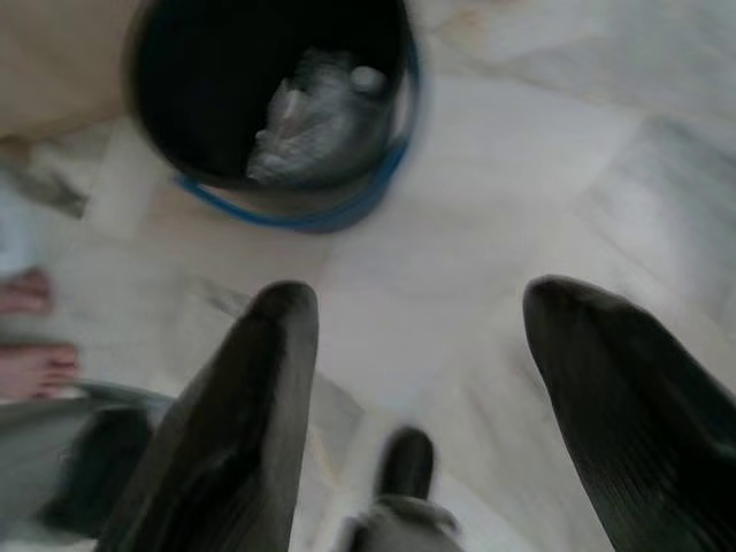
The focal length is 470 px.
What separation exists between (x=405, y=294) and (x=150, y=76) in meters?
0.400

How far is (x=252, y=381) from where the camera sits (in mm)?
61

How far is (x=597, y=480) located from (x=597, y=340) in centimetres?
2.3

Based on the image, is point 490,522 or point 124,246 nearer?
point 490,522

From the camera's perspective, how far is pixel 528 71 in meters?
0.668

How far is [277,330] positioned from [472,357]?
58.4 cm

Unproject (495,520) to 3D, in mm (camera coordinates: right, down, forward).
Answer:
(167, 316, 588)

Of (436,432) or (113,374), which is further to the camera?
(113,374)

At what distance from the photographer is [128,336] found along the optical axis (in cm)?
74.0

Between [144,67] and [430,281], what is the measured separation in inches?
16.61

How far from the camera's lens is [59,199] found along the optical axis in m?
0.820

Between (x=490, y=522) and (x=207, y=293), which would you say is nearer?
(x=490, y=522)

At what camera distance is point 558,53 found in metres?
0.666

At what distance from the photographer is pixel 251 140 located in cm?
68.7

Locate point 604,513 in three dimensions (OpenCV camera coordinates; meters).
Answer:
(0.038, 0.038, 0.073)

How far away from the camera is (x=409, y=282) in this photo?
0.649 m

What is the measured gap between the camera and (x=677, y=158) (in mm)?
624

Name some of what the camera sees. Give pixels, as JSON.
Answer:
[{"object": "bin", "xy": [345, 213]}]
